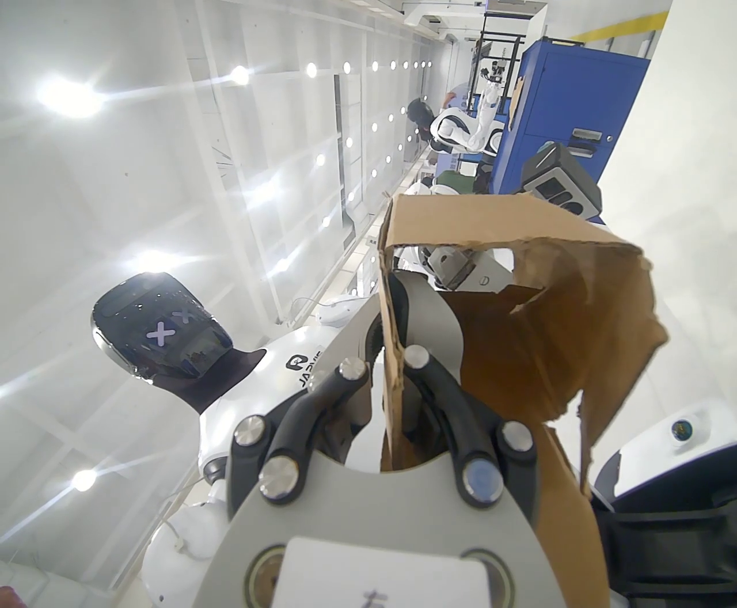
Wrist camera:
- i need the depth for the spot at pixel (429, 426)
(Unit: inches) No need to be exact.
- 3 in.
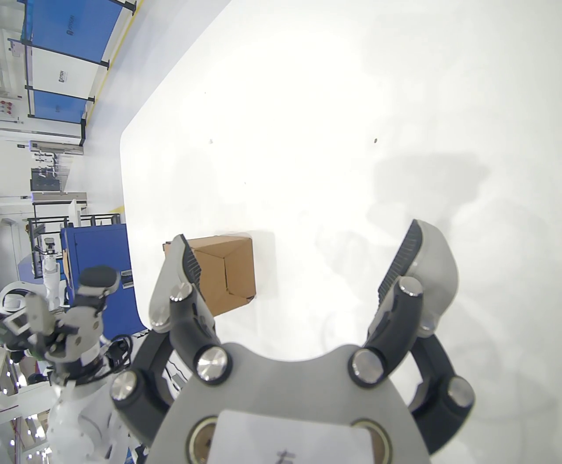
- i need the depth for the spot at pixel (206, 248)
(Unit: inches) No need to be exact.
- 9 in.
